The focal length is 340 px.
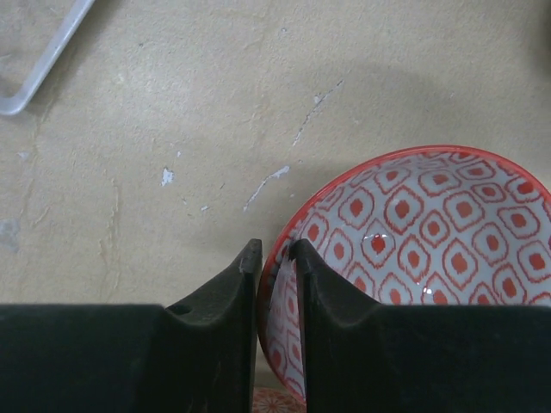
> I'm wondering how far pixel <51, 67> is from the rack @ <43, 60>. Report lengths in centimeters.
0.4 centimetres
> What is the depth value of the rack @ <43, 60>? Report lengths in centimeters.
13.9 centimetres
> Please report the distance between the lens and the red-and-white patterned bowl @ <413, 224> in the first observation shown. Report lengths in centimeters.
15.9 centimetres
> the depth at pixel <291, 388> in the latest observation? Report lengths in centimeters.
12.9 centimetres
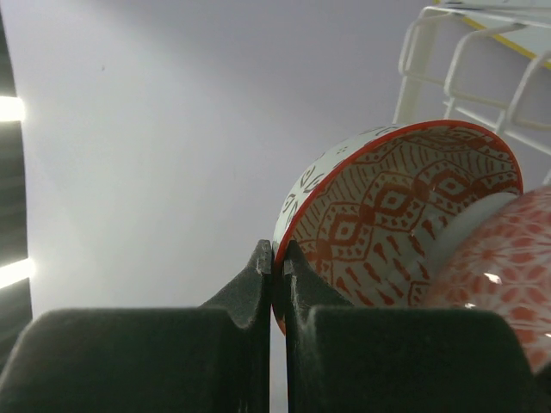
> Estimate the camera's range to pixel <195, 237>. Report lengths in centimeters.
59.8 centimetres
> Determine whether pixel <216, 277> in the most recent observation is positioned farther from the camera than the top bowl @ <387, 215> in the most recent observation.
yes
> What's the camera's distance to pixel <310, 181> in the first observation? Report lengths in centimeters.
16.4 centimetres
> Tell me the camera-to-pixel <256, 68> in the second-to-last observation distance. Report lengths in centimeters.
14.8 centimetres
